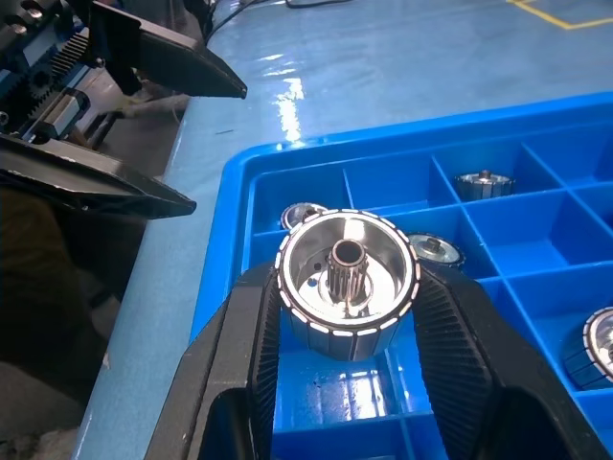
How much farther the surface at x=225, y=271 is than the tenth roller at pixel x=347, y=280 from the camera: 2.5 in.
The surface at x=506, y=93 has a depth from the camera of 14.5 in.
In camera coordinates, the surface at x=481, y=432 has a depth of 2.5 in.
The surface at x=486, y=401 and the surface at x=202, y=52 differ in depth, and the closer of them is the surface at x=486, y=401.
Along the camera's viewing axis, the surface at x=312, y=315 is 3.3 in out.
